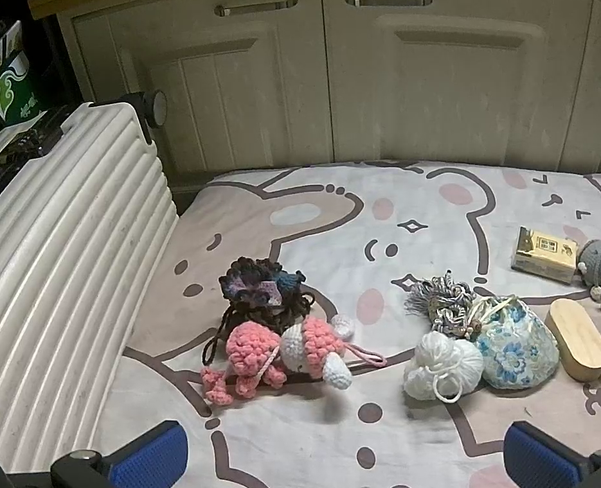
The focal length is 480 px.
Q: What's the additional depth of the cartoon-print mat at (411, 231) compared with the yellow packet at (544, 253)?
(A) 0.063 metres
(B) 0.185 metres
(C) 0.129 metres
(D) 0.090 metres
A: (D) 0.090 metres
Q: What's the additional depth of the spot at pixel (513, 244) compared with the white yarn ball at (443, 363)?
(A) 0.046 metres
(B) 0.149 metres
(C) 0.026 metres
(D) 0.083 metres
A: (B) 0.149 metres
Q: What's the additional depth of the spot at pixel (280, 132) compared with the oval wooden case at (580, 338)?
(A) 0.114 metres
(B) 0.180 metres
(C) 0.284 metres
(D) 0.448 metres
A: (C) 0.284 metres
